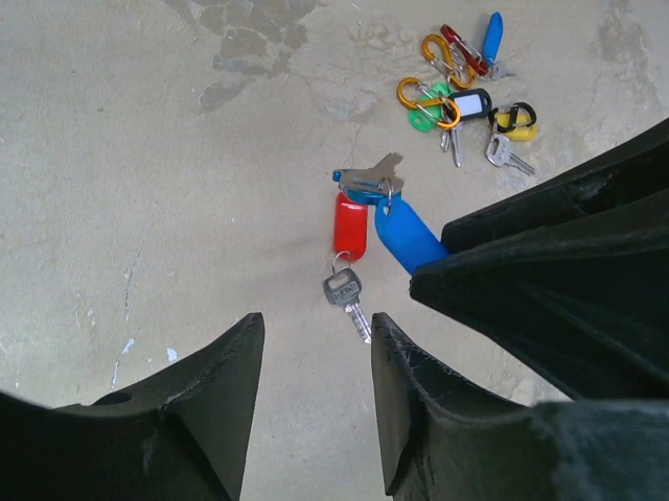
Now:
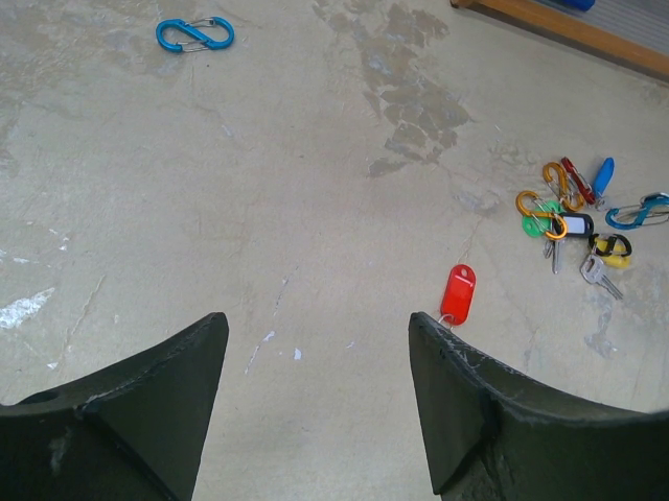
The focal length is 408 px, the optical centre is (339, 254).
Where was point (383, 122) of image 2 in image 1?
[202, 35]
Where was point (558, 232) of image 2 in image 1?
[452, 118]
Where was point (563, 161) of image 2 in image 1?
[443, 30]
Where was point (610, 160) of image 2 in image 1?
[497, 15]
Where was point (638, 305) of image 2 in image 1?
[552, 175]
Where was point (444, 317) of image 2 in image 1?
[340, 255]
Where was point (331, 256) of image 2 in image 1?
[180, 226]
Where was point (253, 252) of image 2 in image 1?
[72, 252]
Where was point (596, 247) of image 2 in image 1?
[497, 125]
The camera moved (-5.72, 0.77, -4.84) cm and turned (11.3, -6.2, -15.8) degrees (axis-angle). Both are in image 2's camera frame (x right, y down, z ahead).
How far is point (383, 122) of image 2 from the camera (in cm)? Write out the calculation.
In image 1: (202, 35)
Lens distortion: small
With the camera's turn undone = (202, 35) rotated by (-11.3, 6.2, 15.8) degrees = (305, 113)
Shift in x = 305 - 383 = -78 px
Pixels from centre = 305 - 339 = -34 px
Depth = (focal length × move right - pixels from centre × move ahead) / shift = (408 × (-5.72) - (-34) × (-4.84)) / (-78) = (-2333.76 - 164.56) / (-78) = -2498.32 / (-78) = 32.0 cm
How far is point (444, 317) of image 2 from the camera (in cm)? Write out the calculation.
In image 1: (340, 255)
Lens distortion: small
With the camera's turn undone = (340, 255) rotated by (-11.3, 6.2, 15.8) degrees = (373, 342)
Shift in x = 373 - 444 = -71 px
Pixels from centre = 373 - 339 = 34 px
Depth = (focal length × move right - pixels from centre × move ahead) / shift = (408 × (-5.72) - 34 × (-4.84)) / (-71) = (-2333.76 - (-164.56)) / (-71) = -2169.2 / (-71) = 30.6 cm
